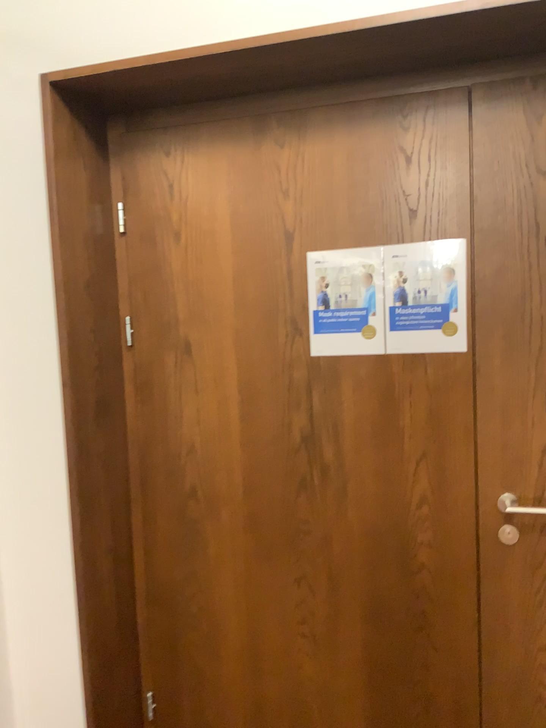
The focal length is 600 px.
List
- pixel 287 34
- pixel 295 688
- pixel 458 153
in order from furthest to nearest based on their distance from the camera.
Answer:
pixel 295 688 → pixel 458 153 → pixel 287 34

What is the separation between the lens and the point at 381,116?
164 cm

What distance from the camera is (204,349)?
5.95 feet

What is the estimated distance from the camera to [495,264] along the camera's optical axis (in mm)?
1573

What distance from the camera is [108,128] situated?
180 centimetres

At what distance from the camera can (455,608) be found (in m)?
1.69

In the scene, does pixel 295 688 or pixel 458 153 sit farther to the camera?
pixel 295 688

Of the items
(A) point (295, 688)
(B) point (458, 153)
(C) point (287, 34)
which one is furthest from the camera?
(A) point (295, 688)

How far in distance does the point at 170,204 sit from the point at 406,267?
72 cm

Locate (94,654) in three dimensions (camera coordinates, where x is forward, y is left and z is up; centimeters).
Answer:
(176, 52, -87)

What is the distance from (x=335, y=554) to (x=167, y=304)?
91 cm

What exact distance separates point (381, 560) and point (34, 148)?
4.92ft

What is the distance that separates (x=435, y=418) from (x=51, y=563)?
1164mm

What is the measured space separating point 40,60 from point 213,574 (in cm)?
156

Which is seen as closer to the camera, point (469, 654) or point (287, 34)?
point (287, 34)

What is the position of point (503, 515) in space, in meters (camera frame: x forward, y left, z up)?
(1.62, -0.62, -0.43)

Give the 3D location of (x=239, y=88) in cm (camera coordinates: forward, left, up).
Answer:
(168, 9, 75)

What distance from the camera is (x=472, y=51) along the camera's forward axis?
1486mm

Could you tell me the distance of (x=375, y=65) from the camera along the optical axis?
1.54 m

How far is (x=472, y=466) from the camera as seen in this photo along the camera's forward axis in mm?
1641

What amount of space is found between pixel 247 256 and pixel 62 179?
55cm

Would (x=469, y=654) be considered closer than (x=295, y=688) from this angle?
Yes

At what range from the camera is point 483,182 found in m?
1.57
